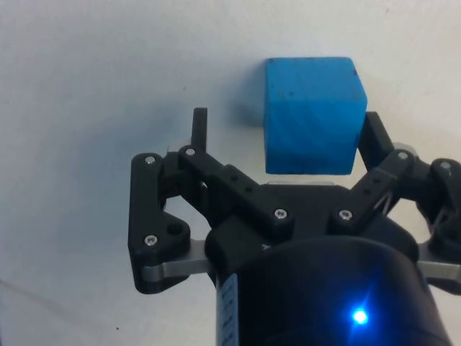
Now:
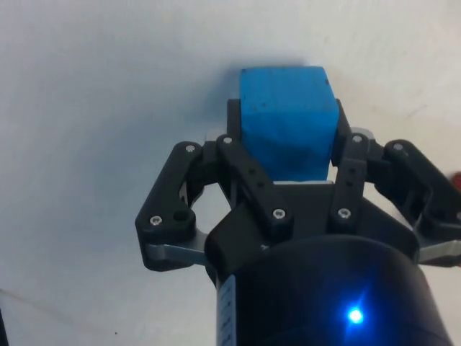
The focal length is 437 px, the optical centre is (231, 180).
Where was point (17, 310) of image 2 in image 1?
[13, 299]
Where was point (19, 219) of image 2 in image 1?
[25, 198]
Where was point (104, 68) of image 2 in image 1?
[137, 28]
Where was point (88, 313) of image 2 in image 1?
[90, 306]
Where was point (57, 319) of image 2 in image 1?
[55, 311]
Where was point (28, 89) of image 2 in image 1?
[48, 49]
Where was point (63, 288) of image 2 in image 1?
[65, 277]
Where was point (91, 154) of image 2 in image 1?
[112, 128]
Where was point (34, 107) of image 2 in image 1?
[54, 70]
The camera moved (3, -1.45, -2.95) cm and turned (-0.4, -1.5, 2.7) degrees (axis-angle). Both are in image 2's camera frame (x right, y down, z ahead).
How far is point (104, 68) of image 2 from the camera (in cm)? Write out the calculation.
In image 1: (137, 28)
Lens distortion: small
With the camera's turn undone = (137, 28) rotated by (0.4, 1.5, -2.7) degrees = (142, 30)
Disparity in x = 142 − 104 = 38 px
Pixels from centre = 142 − 231 = -89 px
Depth = (focal length × move right − pixels from centre × move ahead) ÷ disparity = (437 × 3 − (-89) × (-2.95)) ÷ 38 = (1311 − 262.55) ÷ 38 = 1048.45 ÷ 38 = 27.6 cm
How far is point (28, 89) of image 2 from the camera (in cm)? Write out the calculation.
In image 1: (48, 49)
Lens distortion: small
With the camera's turn undone = (48, 49) rotated by (0.4, 1.5, -2.7) degrees = (55, 56)
Disparity in y = 56 − 89 = -33 px
Pixels from centre = 56 − 180 = -124 px
Depth = (focal length × move down − pixels from centre × move ahead) ÷ disparity = (437 × (-1.45) − (-124) × (-2.95)) ÷ (-33) = (-633.65 − 365.8) ÷ (-33) = -999.45 ÷ (-33) = 30.3 cm
